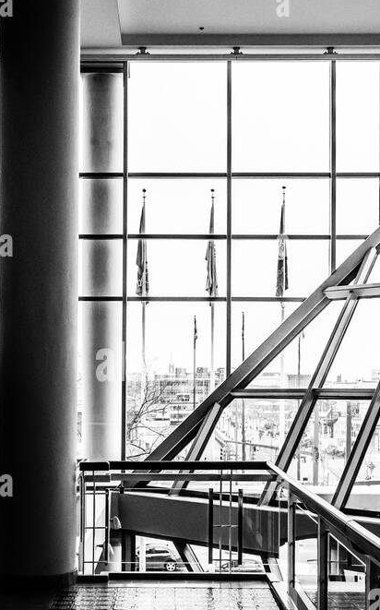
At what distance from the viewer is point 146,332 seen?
14905 mm

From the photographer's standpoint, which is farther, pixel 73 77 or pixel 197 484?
pixel 197 484

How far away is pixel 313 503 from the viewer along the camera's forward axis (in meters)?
5.23

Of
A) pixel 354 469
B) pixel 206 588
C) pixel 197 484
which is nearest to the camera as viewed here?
pixel 206 588

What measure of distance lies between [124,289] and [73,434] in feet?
24.7

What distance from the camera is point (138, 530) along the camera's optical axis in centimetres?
1333

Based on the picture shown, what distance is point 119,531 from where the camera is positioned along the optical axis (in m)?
13.9

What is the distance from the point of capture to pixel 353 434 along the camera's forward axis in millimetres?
11869

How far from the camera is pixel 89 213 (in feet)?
49.5

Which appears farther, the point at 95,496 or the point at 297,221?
the point at 297,221

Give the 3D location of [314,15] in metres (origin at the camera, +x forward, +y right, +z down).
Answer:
(14.10, 1.86, -4.33)

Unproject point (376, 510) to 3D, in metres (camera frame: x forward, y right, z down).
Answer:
(11.09, 2.36, 2.60)

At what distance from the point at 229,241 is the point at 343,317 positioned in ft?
8.52

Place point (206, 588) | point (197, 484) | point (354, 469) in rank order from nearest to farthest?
point (206, 588), point (354, 469), point (197, 484)

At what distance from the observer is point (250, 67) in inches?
612

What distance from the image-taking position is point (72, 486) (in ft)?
24.7

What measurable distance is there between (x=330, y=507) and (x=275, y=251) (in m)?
10.4

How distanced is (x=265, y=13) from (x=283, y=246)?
357cm

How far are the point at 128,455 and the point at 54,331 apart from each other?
7673 mm

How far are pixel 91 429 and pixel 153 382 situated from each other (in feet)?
4.36

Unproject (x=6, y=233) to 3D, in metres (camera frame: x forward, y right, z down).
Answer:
(7.43, -1.53, -0.59)

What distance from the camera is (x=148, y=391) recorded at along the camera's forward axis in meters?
14.9

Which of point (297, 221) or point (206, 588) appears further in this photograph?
point (297, 221)
